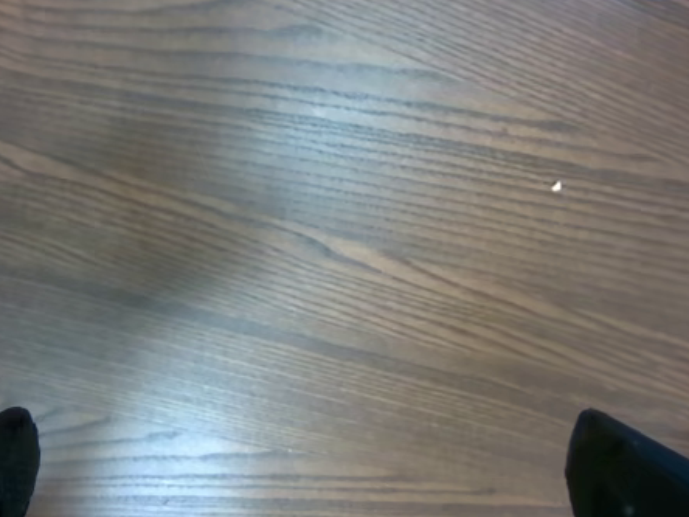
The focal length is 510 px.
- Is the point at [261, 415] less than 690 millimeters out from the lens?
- Yes.
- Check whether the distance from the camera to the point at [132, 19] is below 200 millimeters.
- No.
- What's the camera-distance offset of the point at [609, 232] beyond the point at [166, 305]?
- Approx. 68 millimeters.
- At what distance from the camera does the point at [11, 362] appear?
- Approx. 305 millimeters.
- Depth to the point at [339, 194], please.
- Approx. 332 millimeters.
